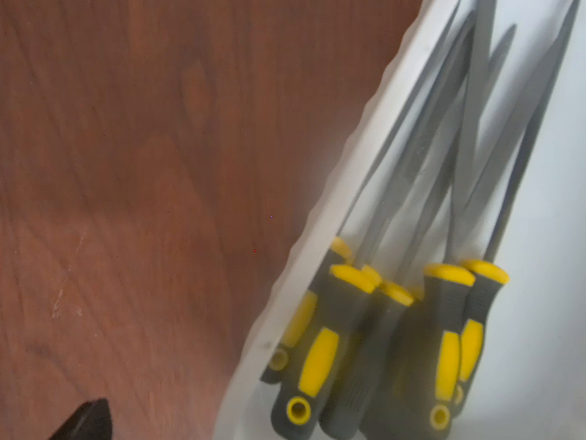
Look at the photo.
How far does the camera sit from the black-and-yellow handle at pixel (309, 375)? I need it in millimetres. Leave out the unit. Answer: 140
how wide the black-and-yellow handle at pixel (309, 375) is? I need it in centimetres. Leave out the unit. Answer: 1.8
